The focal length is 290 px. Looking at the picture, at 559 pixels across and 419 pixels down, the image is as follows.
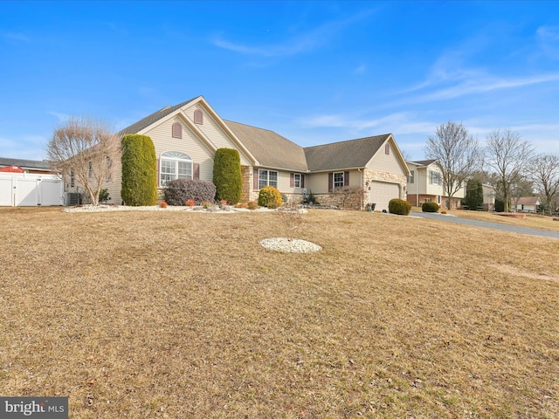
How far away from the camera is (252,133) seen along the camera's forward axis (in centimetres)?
2602

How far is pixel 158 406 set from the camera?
272 centimetres

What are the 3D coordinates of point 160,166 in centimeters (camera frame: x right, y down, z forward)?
(-701, -254, 1689)

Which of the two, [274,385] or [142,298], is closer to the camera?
[274,385]

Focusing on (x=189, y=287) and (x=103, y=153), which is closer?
(x=189, y=287)

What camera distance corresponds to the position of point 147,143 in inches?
596

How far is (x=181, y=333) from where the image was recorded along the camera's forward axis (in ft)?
13.0

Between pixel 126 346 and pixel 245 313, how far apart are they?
1.71m

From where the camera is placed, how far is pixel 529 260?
9227 mm

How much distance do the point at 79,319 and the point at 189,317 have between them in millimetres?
1522

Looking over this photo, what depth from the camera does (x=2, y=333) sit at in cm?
367

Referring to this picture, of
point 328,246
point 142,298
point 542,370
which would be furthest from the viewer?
point 328,246

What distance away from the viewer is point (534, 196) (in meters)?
76.8

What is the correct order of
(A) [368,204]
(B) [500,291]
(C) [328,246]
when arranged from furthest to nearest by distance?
1. (A) [368,204]
2. (C) [328,246]
3. (B) [500,291]

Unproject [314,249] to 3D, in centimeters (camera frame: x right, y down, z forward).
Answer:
(104, 117, 845)

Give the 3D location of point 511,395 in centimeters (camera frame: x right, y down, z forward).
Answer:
(255, 205, 316)

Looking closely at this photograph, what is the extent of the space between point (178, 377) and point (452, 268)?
7.50m

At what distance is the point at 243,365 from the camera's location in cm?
340

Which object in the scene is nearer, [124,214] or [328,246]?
[328,246]

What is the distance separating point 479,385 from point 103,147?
15830 mm

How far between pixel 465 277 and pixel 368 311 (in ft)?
12.6

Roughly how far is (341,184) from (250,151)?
799cm

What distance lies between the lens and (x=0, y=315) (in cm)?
405
